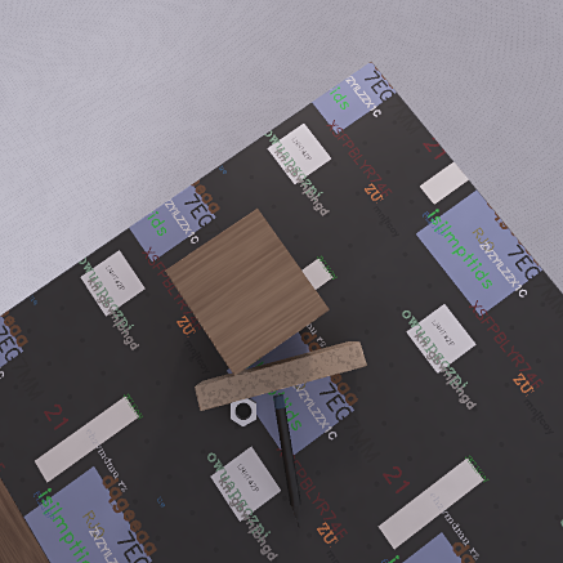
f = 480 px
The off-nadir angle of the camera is 7 deg.
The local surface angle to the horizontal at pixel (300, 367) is 0 deg.
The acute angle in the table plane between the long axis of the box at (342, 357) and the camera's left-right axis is 15 deg.
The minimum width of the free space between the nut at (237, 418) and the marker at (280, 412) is 2 centimeters.
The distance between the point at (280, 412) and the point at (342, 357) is 9 centimeters.
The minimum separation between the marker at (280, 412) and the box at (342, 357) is 1 centimeter.
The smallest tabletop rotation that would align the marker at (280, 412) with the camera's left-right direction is 81 deg.
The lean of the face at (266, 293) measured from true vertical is 90 deg.
